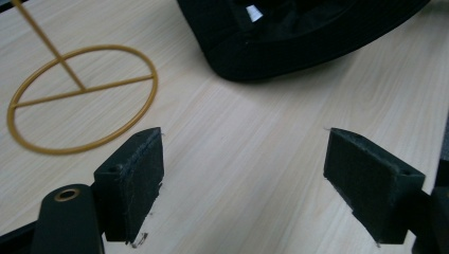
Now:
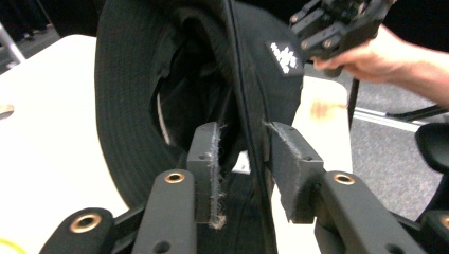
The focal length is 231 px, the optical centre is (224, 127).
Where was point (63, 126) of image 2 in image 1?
out of view
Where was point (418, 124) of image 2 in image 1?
out of view
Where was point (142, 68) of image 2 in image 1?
out of view
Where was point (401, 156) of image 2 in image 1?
out of view
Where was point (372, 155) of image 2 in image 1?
out of view
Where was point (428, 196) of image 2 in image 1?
out of view
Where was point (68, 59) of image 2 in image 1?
out of view
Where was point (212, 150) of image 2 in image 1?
on the gripper
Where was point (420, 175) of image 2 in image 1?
out of view
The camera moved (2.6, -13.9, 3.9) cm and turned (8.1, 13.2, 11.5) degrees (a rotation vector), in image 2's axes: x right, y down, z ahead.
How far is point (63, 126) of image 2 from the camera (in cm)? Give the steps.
Same point in image 1: out of view, so can't triangulate
Depth by eye ≈ 33.2 cm
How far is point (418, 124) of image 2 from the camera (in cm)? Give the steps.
Same point in image 1: out of view, so can't triangulate
Depth by eye ≈ 124.6 cm
